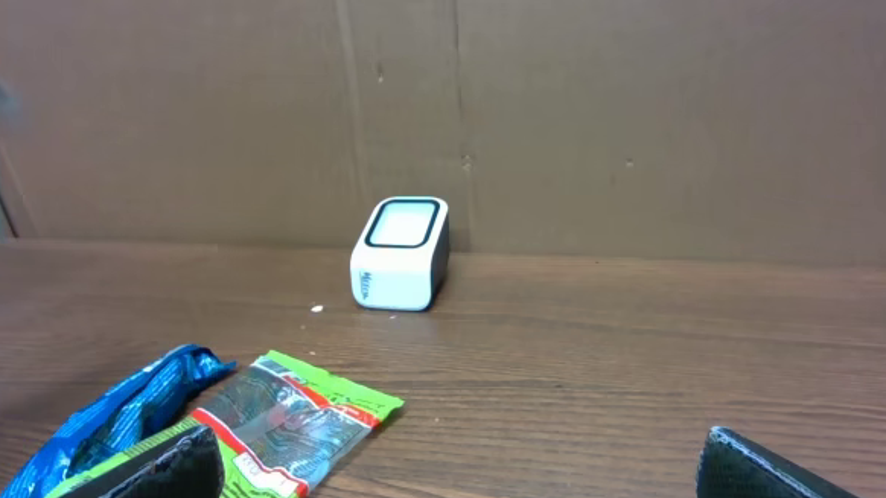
Query: Compute the lateral displacement of the blue packet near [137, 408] from the center of the fingertips. [centimeters] Return JSON. Positive means right.
Result: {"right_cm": -23.1}
Query: Advance the TCP 10 cm along its approach direction: would it remain short of the blue packet? Return JSON.
Result: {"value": true}
